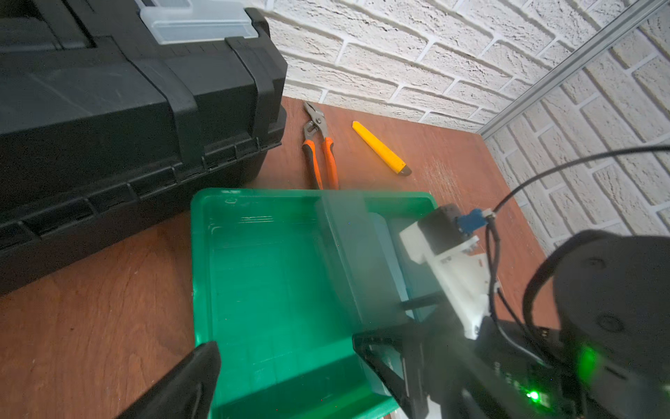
| the green storage box located at column 280, row 320 horizontal side vs hand | Left |
| forward distance from the gripper tips along the approach axis to the green storage box located at column 280, row 320 | 136mm |
